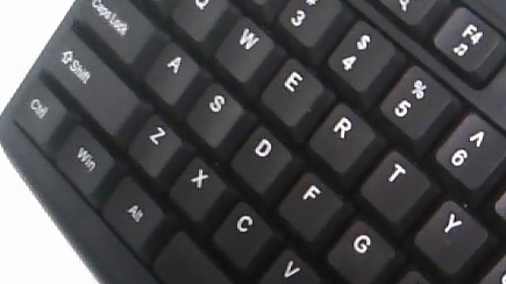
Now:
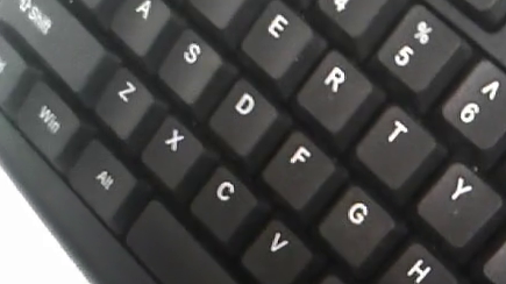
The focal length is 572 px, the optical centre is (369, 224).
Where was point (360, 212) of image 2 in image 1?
[363, 242]
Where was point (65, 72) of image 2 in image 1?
[102, 118]
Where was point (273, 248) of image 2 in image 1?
[287, 274]
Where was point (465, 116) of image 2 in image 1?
[456, 161]
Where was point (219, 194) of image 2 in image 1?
[238, 227]
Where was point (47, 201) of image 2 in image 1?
[80, 232]
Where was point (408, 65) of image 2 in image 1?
[406, 116]
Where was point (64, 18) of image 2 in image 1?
[102, 70]
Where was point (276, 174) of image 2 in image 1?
[290, 208]
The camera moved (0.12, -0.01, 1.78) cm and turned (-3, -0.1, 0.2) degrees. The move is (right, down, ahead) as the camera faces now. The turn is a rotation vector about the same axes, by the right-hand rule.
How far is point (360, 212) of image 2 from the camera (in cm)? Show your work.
In image 1: (363, 242)
Lens distortion: small
Corrected for the turn = (363, 242) rotated by (3, 0.1, -0.2) degrees = (364, 212)
Disparity in x = 364 − 360 = 4 px, too small to triangulate
Depth by eye ≈ 13.0 cm
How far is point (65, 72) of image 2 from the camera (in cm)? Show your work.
In image 1: (102, 118)
Lens distortion: small
Corrected for the turn = (102, 118) rotated by (3, 0.1, -0.2) degrees = (100, 88)
Disparity in x = 100 − 65 = 35 px
Pixels from centre = 100 − 369 = -269 px
Depth = (focal length × move right − pixels from centre × move ahead) ÷ disparity = (572 × 0.12 − (-269) × 1.78) ÷ 35 = (68.64 − (-478.82)) ÷ 35 = 547.46 ÷ 35 = 15.6 cm
